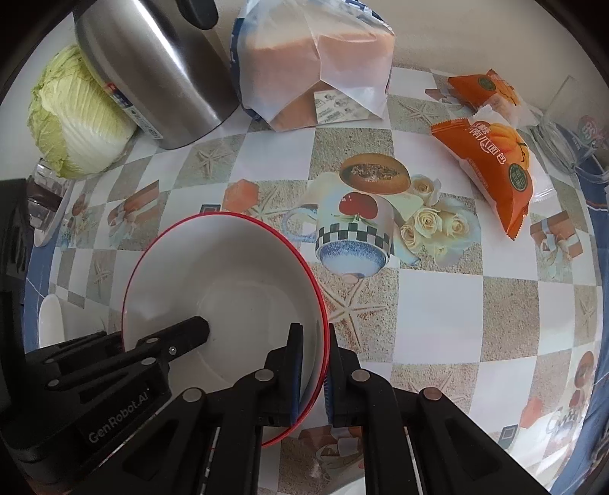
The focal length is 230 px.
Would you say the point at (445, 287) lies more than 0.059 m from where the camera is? Yes.
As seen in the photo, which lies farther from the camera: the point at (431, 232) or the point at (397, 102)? The point at (397, 102) is the farther one.
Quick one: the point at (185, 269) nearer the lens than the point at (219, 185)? Yes.
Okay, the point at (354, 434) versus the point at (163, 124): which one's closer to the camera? The point at (354, 434) is closest.
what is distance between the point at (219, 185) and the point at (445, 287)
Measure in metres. 0.191 m
